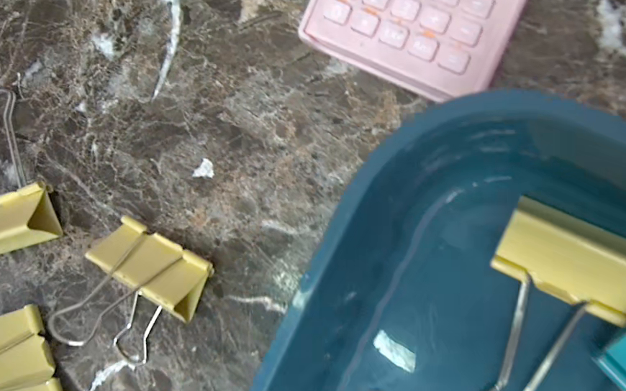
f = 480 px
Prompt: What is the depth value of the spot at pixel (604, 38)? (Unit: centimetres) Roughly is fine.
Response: The depth is 18 cm.

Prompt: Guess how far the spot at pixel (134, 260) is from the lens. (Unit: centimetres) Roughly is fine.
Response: I'd say 23 cm.

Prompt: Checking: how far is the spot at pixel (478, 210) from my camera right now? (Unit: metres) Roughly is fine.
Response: That's 0.19 m.

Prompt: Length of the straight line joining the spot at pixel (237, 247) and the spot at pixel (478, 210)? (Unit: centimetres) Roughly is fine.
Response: Just about 11 cm.

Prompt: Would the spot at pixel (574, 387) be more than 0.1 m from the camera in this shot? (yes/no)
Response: Yes

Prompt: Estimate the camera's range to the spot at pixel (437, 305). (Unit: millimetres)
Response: I'd estimate 188 mm.

